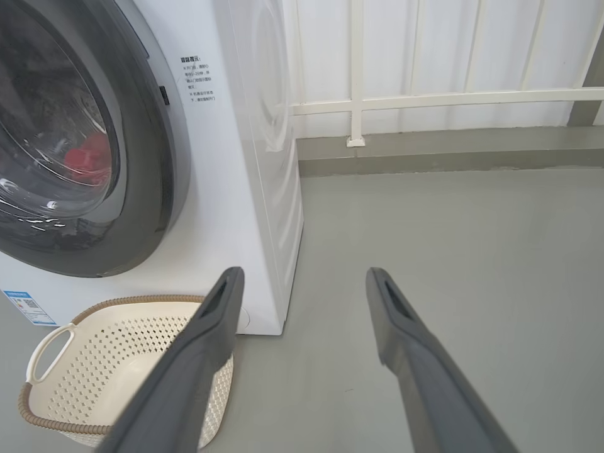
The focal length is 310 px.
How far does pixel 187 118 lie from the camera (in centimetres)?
38.0

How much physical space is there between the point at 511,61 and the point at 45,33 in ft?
4.568

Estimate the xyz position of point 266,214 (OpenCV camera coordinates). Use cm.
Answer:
(-5.9, -1.9, 50.6)

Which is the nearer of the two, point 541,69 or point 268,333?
point 268,333

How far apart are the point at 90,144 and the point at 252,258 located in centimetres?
31.0

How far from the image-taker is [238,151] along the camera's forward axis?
0.399 metres

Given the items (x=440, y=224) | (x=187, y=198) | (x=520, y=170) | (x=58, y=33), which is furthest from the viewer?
(x=520, y=170)

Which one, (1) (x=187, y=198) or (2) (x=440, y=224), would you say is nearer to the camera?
(1) (x=187, y=198)

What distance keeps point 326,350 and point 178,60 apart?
52.7 cm

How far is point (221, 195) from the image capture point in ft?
1.427

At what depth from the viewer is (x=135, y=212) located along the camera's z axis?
0.416 m

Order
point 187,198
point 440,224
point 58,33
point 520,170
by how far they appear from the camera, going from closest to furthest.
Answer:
point 58,33 → point 187,198 → point 440,224 → point 520,170

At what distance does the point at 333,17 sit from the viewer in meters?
1.168

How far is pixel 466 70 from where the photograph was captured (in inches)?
47.32

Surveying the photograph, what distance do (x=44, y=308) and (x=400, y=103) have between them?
4.355ft

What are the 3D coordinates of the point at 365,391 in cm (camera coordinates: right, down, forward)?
(11.0, 28.8, 51.5)

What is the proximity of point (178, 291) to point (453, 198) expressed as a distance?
904mm

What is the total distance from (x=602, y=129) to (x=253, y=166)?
1.494 metres

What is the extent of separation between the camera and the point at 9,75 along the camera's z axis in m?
0.422

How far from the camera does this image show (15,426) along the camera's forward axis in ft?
1.654

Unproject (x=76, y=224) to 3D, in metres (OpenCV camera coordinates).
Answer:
(-0.356, -0.004, 0.473)

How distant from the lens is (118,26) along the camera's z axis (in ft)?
0.988
